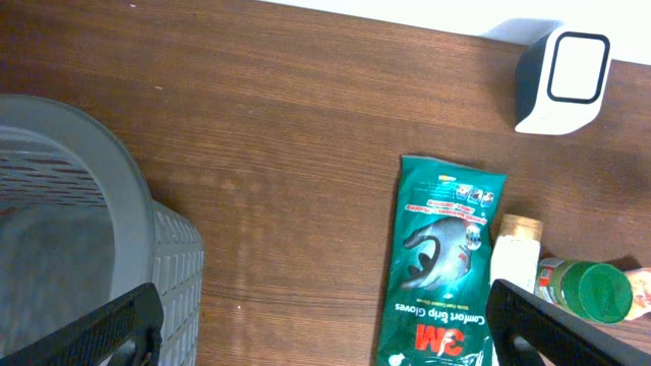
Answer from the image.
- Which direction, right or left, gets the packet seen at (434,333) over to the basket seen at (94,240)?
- left
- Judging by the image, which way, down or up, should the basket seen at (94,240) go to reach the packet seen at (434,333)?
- down
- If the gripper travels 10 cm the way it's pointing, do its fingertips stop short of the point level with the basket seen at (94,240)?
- yes
